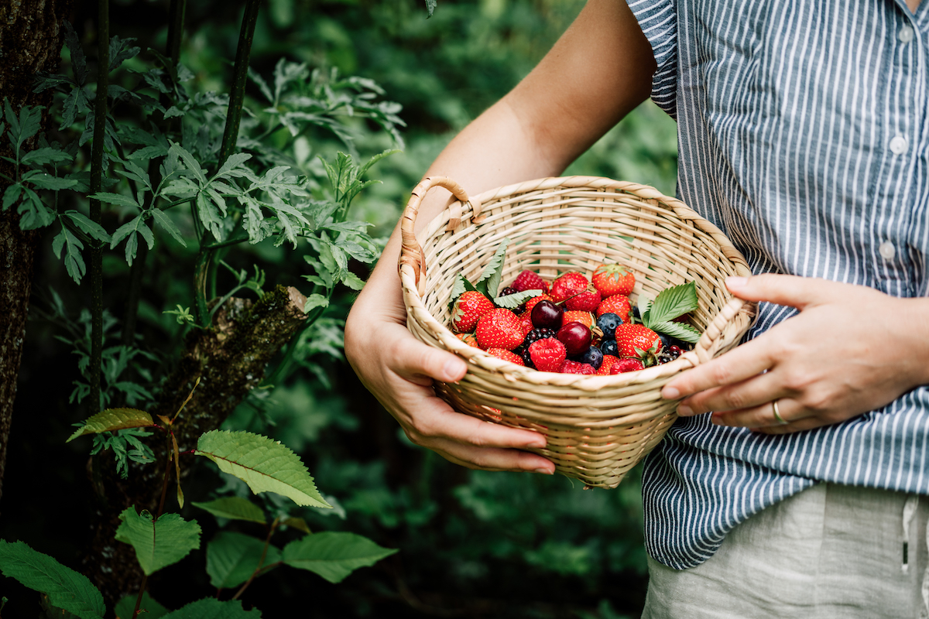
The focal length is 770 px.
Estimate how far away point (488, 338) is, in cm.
59.2
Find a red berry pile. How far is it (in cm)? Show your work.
Position in the image: (573, 319)
Edge pixels: (450, 308), (700, 334)
Span in the image = sqrt((700 - 450)^2 + (334 - 308)^2) = 251 px
True span: about 20.0 cm
Depth = focal length * true span / span in the image = 770 * 20.0 / 251 = 61.4 cm
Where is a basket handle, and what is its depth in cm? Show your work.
Position in the image: (410, 222)
Edge pixels: (398, 269), (450, 179)
Span in the image = sqrt((450 - 398)^2 + (269 - 179)^2) = 104 px
True span: about 7.3 cm
Depth = focal length * true span / span in the image = 770 * 7.3 / 104 = 54.0 cm
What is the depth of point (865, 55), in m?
0.46
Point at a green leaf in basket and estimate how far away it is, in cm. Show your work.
Position in the image: (492, 272)
Edge pixels: (484, 294), (506, 237)
Span in the image = sqrt((506 - 484)^2 + (294 - 237)^2) = 61 px
True span: about 5.1 cm
Depth = focal length * true span / span in the image = 770 * 5.1 / 61 = 64.4 cm
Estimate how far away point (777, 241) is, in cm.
50.1
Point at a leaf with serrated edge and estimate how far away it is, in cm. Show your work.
Position in the image: (260, 465)
Edge pixels: (203, 436), (330, 506)
Span in the image = sqrt((330 - 203)^2 + (506 - 436)^2) = 145 px
True span: about 9.4 cm
Depth = focal length * true span / span in the image = 770 * 9.4 / 145 = 49.9 cm
